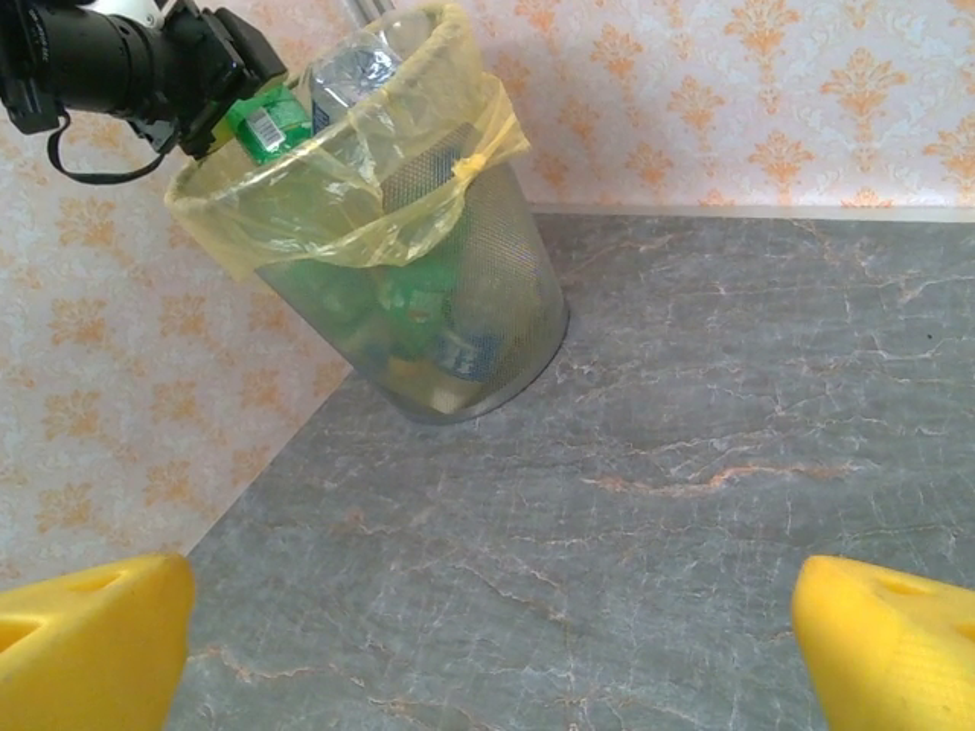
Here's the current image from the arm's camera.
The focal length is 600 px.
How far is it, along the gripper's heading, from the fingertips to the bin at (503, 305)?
40.9 cm ahead.
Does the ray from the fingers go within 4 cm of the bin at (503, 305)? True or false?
False.
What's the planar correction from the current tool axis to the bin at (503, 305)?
The gripper should go 0.8 cm right and 10.8 cm down.
